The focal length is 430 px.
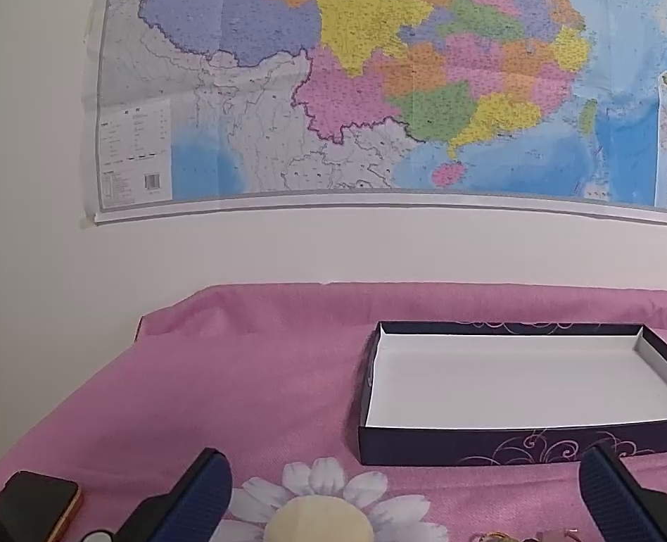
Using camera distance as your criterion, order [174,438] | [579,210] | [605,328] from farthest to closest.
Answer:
[579,210] → [605,328] → [174,438]

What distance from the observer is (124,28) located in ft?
1.688

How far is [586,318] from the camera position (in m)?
0.468

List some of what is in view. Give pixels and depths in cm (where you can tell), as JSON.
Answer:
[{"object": "phone", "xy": [29, 524]}, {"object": "pink floral cloth", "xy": [275, 380], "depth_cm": 39.5}]

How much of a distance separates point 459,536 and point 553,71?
0.493m

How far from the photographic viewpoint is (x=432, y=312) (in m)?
0.504

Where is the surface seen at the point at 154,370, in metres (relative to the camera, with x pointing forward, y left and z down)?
(0.424, 0.193, 0.098)

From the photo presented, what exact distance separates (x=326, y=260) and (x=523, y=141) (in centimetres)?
28.1

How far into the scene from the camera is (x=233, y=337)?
19.81 inches

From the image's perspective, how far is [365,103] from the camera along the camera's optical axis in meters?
0.487

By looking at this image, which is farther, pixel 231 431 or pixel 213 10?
pixel 213 10

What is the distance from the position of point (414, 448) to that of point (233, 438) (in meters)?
0.138

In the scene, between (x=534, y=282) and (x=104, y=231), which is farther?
(x=104, y=231)

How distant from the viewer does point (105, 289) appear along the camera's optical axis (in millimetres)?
617

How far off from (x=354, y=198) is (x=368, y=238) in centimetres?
5.2

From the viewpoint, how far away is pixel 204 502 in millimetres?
89

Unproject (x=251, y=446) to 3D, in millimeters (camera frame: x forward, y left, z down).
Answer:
(296, 64, 126)

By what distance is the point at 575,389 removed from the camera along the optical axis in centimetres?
33.1
